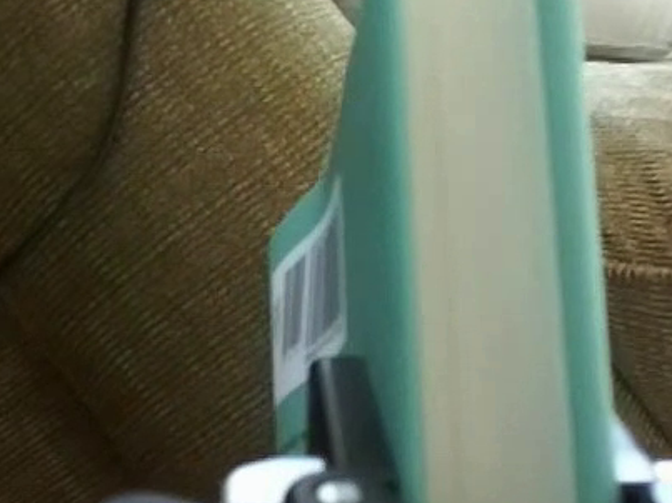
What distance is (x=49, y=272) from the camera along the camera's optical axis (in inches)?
19.67

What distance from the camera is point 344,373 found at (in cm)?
15.8

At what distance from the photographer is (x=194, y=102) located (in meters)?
0.485

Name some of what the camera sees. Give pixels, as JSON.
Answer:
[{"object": "thin black cable", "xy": [129, 35]}]

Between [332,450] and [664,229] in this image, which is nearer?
[332,450]

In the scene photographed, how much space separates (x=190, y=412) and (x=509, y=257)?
370mm

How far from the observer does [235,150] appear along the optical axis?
0.484m

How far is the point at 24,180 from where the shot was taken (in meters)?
0.491

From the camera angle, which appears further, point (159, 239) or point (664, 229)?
point (664, 229)

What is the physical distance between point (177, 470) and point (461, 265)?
1.285ft

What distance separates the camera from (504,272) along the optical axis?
0.453 ft

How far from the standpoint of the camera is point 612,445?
0.136m

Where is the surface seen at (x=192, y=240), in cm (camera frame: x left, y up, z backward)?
(5.7, 0.4, -47.8)

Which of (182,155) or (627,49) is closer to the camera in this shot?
(182,155)

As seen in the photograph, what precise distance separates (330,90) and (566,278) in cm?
38.3

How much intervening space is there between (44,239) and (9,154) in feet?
0.122

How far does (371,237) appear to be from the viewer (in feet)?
0.487

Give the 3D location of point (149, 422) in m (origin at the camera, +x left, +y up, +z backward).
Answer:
(0.079, -0.072, -0.509)
